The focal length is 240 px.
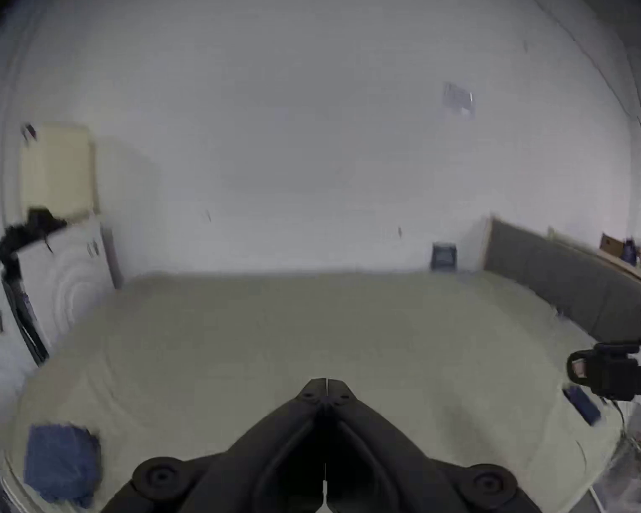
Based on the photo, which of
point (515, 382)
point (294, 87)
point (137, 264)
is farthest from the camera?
point (137, 264)

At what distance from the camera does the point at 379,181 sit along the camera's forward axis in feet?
3.672

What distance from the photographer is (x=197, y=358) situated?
0.522 meters

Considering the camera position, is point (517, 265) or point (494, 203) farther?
point (494, 203)

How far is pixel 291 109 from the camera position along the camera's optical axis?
97.6cm

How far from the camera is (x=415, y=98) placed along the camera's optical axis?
0.998 m

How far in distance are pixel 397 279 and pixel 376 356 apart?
23.69 inches

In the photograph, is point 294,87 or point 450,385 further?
point 294,87

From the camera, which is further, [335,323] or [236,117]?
[236,117]

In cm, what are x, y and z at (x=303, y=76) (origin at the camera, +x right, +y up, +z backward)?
(-8.7, 85.6, -92.5)

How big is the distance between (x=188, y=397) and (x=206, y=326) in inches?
11.31

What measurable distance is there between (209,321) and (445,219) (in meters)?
1.248

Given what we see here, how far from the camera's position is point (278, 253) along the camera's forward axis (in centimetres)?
117.1

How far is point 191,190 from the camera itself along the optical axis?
103.6 cm

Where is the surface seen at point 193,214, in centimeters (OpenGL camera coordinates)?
(-62.8, 21.8, -107.2)

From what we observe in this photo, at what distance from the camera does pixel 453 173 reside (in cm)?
113.4

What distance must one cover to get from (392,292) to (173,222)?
1102mm

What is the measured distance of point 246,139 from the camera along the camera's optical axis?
3.273 ft

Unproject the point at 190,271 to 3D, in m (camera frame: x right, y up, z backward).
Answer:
(-0.691, -0.066, -1.152)

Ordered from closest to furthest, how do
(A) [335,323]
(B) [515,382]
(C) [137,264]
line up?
(B) [515,382] → (A) [335,323] → (C) [137,264]

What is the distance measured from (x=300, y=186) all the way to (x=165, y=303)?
0.778 m

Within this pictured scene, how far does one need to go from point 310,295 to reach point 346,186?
0.555 meters

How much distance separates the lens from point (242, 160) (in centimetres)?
102.7
